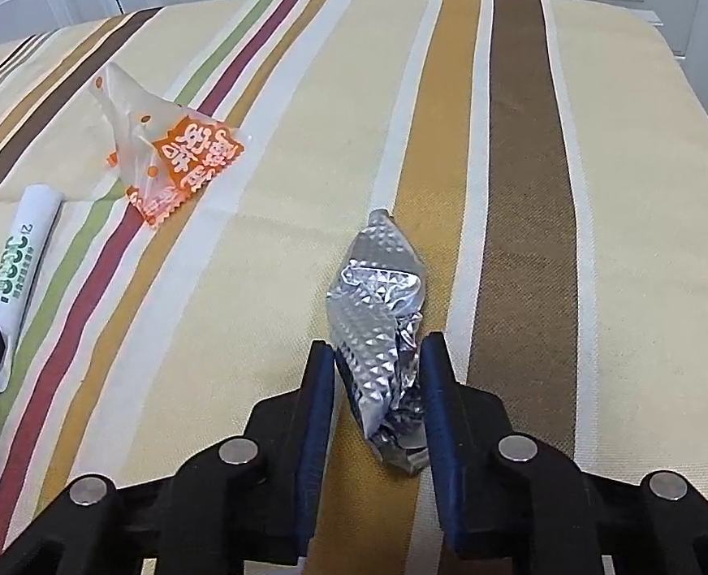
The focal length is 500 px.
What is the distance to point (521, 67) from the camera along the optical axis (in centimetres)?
21.0

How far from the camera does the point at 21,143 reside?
24.9cm

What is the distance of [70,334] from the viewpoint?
159 millimetres

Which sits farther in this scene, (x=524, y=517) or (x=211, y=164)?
(x=211, y=164)

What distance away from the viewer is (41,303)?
17.0cm

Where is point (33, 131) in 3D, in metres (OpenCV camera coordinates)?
(-0.202, -0.091, 0.254)

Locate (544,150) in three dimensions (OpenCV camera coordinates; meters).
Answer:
(0.072, -0.051, 0.175)

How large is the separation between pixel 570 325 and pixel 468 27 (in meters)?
0.186

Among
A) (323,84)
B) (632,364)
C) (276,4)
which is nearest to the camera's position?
(632,364)

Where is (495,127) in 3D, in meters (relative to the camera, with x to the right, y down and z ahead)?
(0.057, -0.063, 0.186)

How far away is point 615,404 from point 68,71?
384 millimetres

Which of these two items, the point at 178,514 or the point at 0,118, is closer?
the point at 178,514

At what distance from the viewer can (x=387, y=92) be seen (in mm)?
210

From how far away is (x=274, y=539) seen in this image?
6.9 centimetres

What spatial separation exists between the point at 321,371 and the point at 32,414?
11.1 cm

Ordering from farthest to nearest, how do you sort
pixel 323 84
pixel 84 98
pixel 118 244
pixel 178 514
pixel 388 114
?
pixel 84 98, pixel 323 84, pixel 388 114, pixel 118 244, pixel 178 514

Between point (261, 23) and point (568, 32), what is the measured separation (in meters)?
0.186

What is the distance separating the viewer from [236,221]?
17.7 cm

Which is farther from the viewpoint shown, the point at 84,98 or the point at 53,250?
the point at 84,98

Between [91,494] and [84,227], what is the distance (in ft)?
0.500

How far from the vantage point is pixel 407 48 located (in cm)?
23.3

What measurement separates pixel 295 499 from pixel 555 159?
0.152 meters

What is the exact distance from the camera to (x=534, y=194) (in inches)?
6.41
